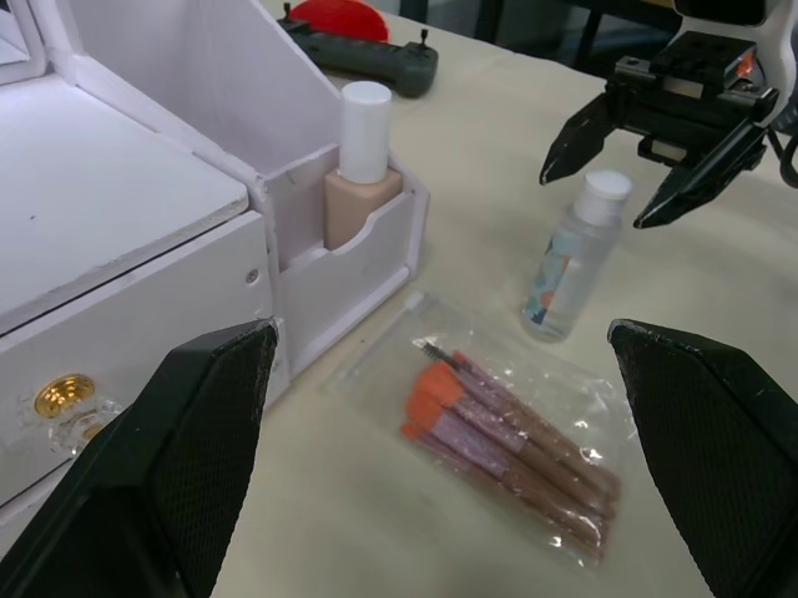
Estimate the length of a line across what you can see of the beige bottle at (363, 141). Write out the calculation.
Real span ≈ 7.0 cm
Opposite edges: (363, 81), (363, 224)
Span in pixels = 224 − 81 = 143 px
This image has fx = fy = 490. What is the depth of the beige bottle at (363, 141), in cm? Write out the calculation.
Depth = focal length × real span ÷ span in pixels = 490 × 7.0 ÷ 143 = 24.0 cm
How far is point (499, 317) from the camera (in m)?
0.302
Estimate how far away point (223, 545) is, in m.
0.072
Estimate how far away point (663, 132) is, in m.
0.259
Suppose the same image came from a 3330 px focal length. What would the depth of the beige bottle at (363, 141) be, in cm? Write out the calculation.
Depth = focal length × real span ÷ span in pixels = 3330 × 7.0 ÷ 143 = 163.0 cm
